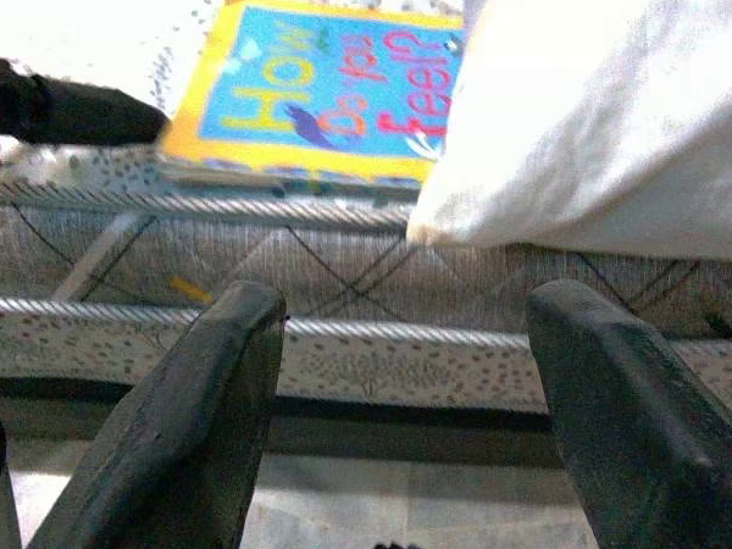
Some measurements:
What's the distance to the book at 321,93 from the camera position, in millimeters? 297
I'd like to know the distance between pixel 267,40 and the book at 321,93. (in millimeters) 66
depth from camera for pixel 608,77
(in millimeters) 164
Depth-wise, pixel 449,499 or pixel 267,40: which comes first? pixel 267,40
